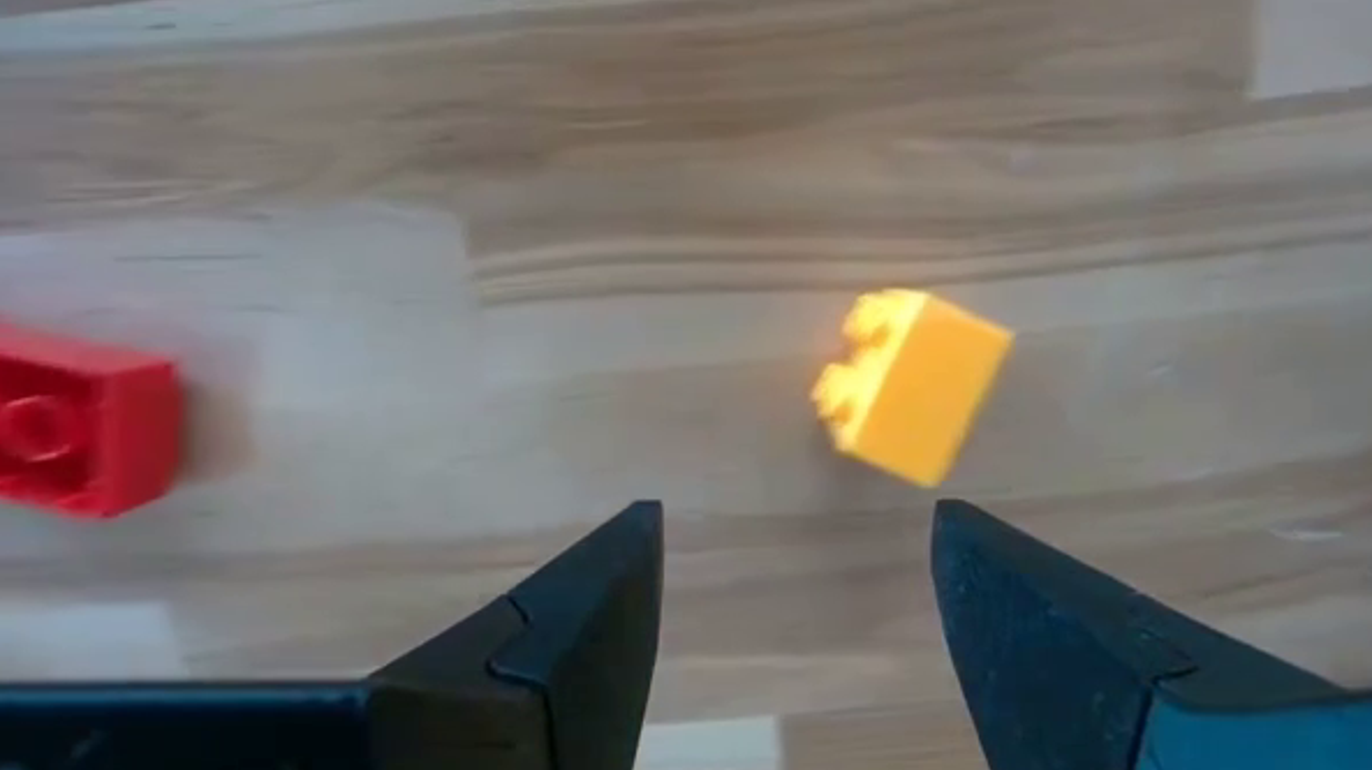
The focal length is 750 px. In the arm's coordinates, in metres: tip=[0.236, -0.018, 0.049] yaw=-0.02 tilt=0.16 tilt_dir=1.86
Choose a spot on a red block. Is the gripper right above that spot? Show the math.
Red block: at (75, 433)
Going straight down, the gripper lands at: (796, 423)
Error right in the image ≈ -0.148 m
Error up in the image ≈ 0.003 m
Image right, in the arm's axes = (cos(yaw), sin(yaw)) = (cos(-0.02), sin(-0.02)) = (1.000, -0.020)
Image up, in the arm's axes = (-sin(yaw), cos(yaw)) = (0.020, 1.000)
Move = error right · image right + error up · image up = -0.148 · (1.000, -0.020) + 0.003 · (0.020, 1.000) = (-0.148, 0.006) m
Goal = tip + move = (0.236, -0.018) + (-0.148, 0.006) = (0.088, -0.012) m
Distance to move = √((-0.148)² + 0.006²) = 0.148 m
Lined up (within 0.02 m)? 0.148 ≥ 0.02, so no
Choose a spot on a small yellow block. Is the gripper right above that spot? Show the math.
Small yellow block: at (910, 387)
Going straight down, the gripper lands at: (796, 423)
Error right in the image ≈ 0.020 m
Error up in the image ≈ 0.014 m
Image right, in the arm's axes = (cos(yaw), sin(yaw)) = (cos(-0.02), sin(-0.02)) = (1.000, -0.020)
Image up, in the arm's axes = (-sin(yaw), cos(yaw)) = (0.020, 1.000)
Move = error right · image right + error up · image up = 0.020 · (1.000, -0.020) + 0.014 · (0.020, 1.000) = (0.020, 0.014) m
Goal = tip + move = (0.236, -0.018) + (0.020, 0.014) = (0.256, -0.004) m
Distance to move = √(0.020² + 0.014²) = 0.024 m
Lined up (within 0.02 m)? 0.024 ≥ 0.02, so no
